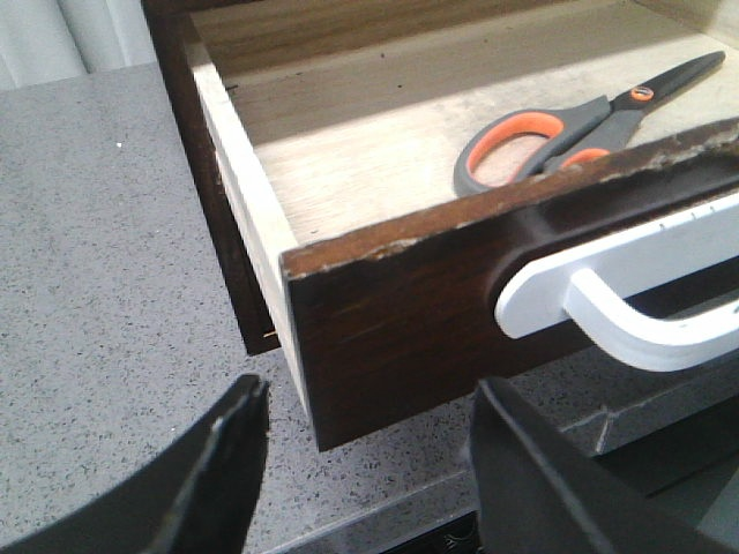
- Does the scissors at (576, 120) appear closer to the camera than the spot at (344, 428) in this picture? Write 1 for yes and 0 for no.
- 0
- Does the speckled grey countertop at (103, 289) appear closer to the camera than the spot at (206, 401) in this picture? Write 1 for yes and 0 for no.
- 0
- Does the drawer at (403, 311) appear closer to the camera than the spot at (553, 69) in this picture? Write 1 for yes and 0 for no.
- 1
